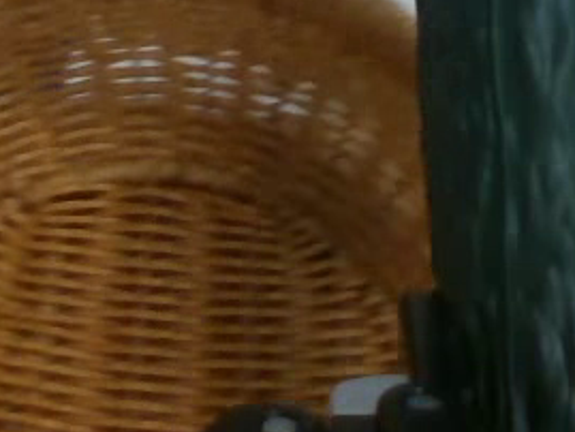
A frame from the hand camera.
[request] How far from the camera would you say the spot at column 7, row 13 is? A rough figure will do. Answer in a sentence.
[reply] Relative to the camera, the spot at column 7, row 13 sits at a depth of 34 cm.
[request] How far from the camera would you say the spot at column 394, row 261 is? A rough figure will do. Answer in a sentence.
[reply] Relative to the camera, the spot at column 394, row 261 sits at a depth of 35 cm.
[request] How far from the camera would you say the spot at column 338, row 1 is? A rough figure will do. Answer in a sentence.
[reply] Relative to the camera, the spot at column 338, row 1 sits at a depth of 32 cm.
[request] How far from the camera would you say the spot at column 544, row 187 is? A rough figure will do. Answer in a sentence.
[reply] Relative to the camera, the spot at column 544, row 187 sits at a depth of 15 cm.
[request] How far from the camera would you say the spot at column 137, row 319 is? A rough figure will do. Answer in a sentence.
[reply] Relative to the camera, the spot at column 137, row 319 sits at a depth of 36 cm.
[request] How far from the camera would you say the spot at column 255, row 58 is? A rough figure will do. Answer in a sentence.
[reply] Relative to the camera, the spot at column 255, row 58 sits at a depth of 35 cm.
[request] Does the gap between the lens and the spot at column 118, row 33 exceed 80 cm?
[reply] no
